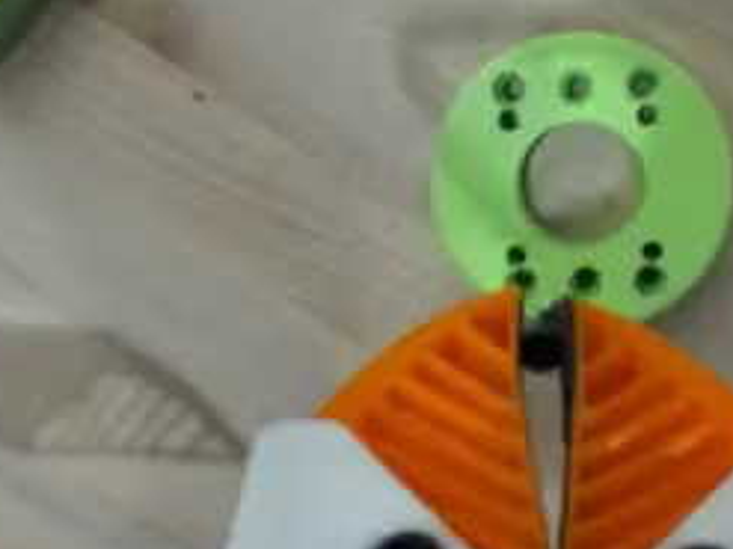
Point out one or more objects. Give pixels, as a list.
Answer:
- small dark screw (541,336)

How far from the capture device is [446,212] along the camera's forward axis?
32.4 centimetres

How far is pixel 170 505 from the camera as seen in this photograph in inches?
15.05

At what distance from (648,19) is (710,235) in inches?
2.71

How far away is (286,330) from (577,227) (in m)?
0.10

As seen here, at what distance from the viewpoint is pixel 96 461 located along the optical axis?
385 mm

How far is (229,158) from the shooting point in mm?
356

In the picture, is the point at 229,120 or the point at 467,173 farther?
the point at 229,120

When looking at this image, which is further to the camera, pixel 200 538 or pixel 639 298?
pixel 200 538

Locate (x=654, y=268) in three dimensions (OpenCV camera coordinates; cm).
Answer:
(8.6, -0.2, 31.8)

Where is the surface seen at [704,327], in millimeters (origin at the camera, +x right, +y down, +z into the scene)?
(107, 17, 332)

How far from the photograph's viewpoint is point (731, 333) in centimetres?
33.0

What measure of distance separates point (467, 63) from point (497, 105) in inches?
1.01

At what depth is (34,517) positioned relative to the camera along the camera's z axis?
1.294 ft

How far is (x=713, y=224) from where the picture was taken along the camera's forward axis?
30.7 cm

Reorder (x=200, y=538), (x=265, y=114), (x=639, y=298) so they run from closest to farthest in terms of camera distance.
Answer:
(x=639, y=298)
(x=265, y=114)
(x=200, y=538)

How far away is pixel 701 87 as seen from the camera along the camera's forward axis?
0.32 metres

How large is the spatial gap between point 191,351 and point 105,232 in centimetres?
4.7
